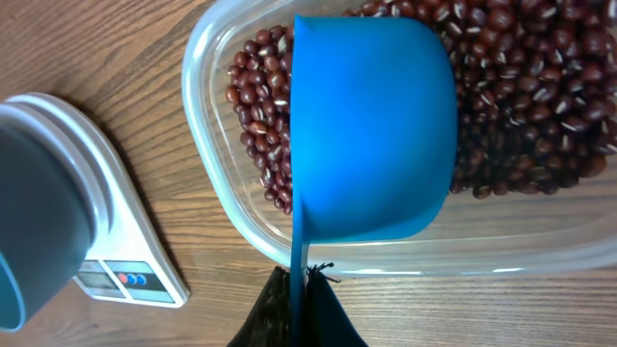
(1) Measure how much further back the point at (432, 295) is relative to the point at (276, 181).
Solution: 6.1 cm
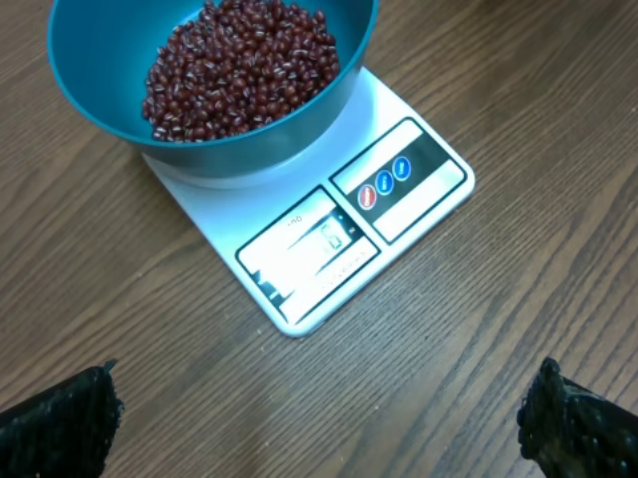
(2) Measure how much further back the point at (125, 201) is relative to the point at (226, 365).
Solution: 4.5 cm
